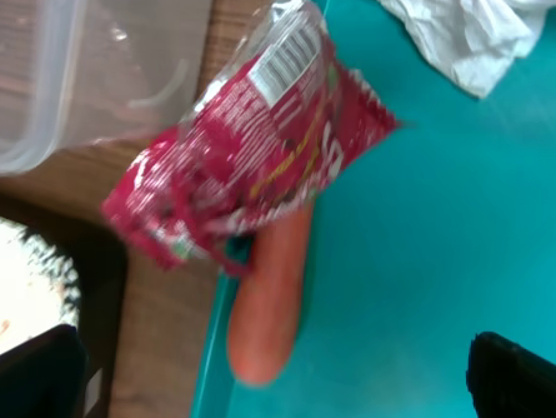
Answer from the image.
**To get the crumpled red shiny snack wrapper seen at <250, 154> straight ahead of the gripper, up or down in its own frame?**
Up

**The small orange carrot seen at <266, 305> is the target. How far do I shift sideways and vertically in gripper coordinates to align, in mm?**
4mm to the left, 44mm down

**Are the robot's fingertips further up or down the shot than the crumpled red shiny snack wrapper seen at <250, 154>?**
Down

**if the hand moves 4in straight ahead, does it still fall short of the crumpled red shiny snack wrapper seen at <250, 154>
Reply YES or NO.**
NO

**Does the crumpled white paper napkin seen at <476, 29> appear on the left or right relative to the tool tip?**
Right

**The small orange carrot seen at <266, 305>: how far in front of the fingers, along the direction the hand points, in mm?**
Roughly 68mm

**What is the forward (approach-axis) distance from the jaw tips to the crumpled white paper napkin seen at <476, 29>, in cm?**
Roughly 7.3cm

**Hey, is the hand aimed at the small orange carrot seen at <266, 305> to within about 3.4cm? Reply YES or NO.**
NO

